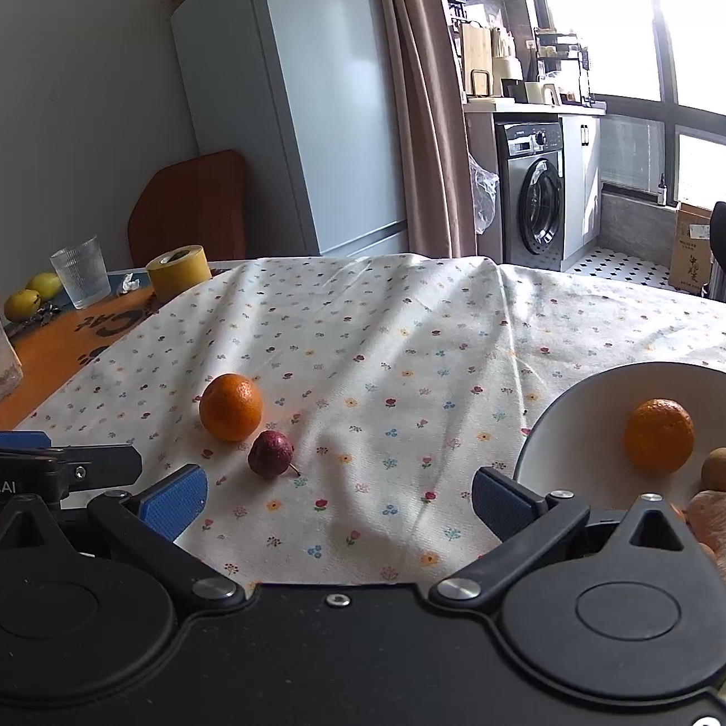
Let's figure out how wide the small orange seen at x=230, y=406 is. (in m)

0.040

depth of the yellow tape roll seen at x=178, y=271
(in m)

0.475

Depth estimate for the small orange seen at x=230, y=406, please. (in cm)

24.4

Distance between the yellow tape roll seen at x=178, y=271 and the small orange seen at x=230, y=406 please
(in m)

0.301

